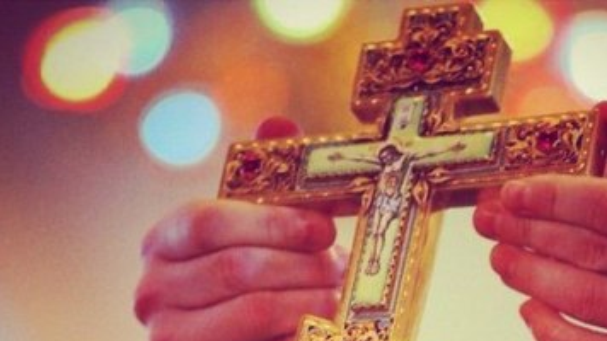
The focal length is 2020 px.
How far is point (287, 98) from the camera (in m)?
1.520
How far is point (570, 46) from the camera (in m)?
1.441
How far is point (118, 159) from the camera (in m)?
1.547
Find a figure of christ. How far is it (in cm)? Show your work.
Pixel: (389, 190)
Edge pixels: (365, 273), (404, 150)
Apparent span = sqrt((404 - 365)^2 + (273 - 150)^2) = 129 px
Real span ≈ 6.6 cm
Distance = focal length * real span / apparent span = 2020 * 6.6 / 129 = 103.3 cm
